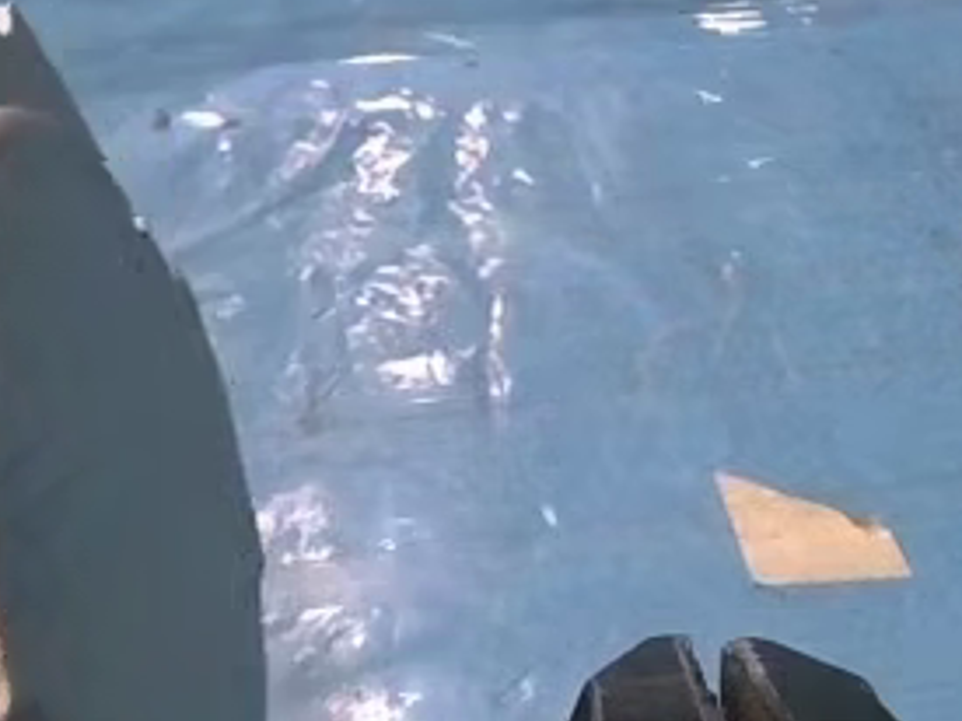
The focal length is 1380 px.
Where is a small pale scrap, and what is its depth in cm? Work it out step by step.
Position in the image: (809, 530)
Edge pixels: (729, 523), (902, 579)
Span in pixels = √((902 − 729)² + (579 − 523)²) = 182 px
Real span ≈ 2.9 cm
Depth = focal length × real span ÷ span in pixels = 1380 × 2.9 ÷ 182 = 22.0 cm
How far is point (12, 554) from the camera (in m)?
0.079
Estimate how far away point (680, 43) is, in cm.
37.0
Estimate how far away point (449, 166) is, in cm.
32.2
